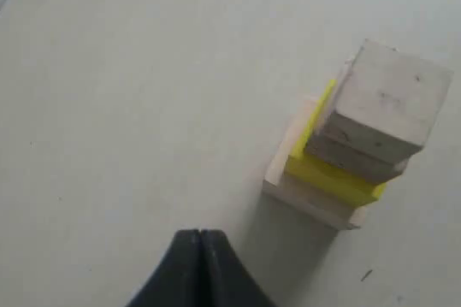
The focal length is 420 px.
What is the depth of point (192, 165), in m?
0.42
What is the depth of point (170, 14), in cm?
45.8
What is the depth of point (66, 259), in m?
0.41
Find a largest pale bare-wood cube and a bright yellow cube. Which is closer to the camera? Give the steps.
Largest pale bare-wood cube: at (381, 113), depth ≈ 18.5 cm
Bright yellow cube: at (346, 185), depth ≈ 27.0 cm
Depths: 18.5 < 27.0
Closer to the camera: largest pale bare-wood cube
